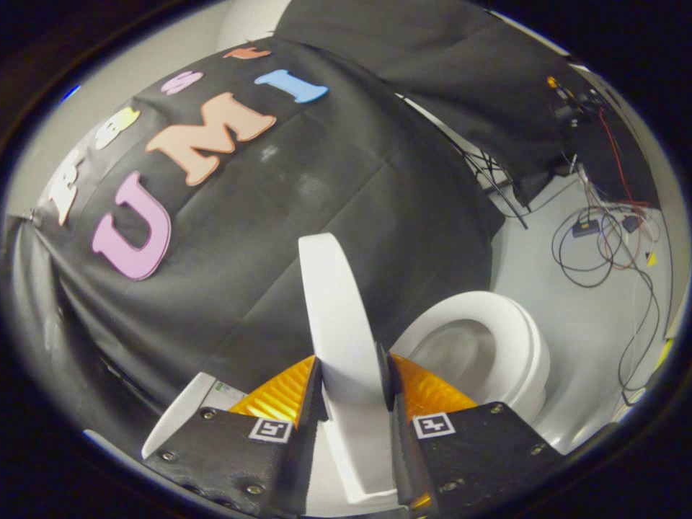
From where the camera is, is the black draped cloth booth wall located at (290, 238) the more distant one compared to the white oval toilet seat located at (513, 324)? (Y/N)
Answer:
Y.
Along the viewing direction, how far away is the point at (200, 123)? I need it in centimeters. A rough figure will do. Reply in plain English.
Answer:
The estimated depth of the point at (200, 123) from the camera is 54 centimeters.
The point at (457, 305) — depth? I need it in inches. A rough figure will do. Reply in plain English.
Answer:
The camera sees the point at (457, 305) at a depth of 13 inches.
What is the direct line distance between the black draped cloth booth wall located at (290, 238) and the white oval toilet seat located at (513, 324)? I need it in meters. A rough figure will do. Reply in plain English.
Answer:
Taking depth into account, the black draped cloth booth wall located at (290, 238) and the white oval toilet seat located at (513, 324) are 0.56 meters apart.
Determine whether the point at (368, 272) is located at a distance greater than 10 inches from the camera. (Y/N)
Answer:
Y.
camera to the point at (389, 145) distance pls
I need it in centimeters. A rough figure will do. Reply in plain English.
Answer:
The camera sees the point at (389, 145) at a depth of 70 centimeters.
